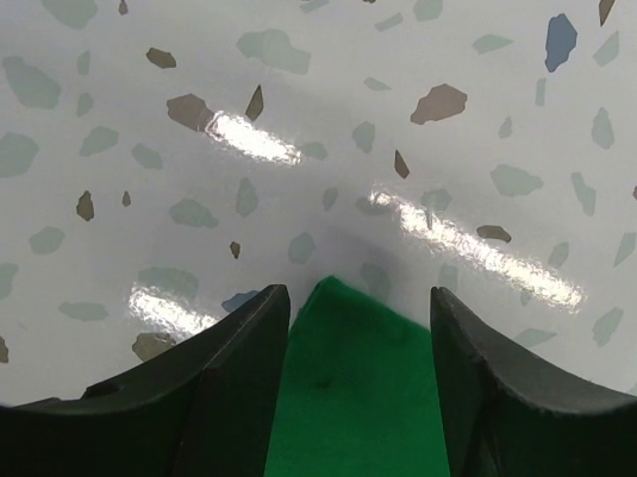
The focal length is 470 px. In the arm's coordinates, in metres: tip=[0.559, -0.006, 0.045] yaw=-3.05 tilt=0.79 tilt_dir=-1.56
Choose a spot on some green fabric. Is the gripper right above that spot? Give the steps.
Green fabric: pixel (358, 422)
Spot straight below the gripper: (354, 279)
Gap right in the picture ≈ 0.002 m
Gap up in the picture ≈ -0.056 m
Picture right, in the arm's axes = (cos(yaw), sin(yaw)) = (cos(-3.05), sin(-3.05)) = (-0.996, -0.091)
Picture up, in the arm's axes = (-sin(yaw), cos(yaw)) = (0.091, -0.996)
Move = gap right × picture right + gap up × picture up = 0.002 × (-0.996, -0.091) + (-0.056) × (0.091, -0.996) = (-0.007, 0.056) m
Goal = tip + move = (0.559, -0.006) + (-0.007, 0.056) = (0.552, 0.050) m
Distance to move = √((-0.007)² + 0.056²) = 0.056 m
Lined up (within 0.02 m)? 0.056 ≥ 0.02, so no
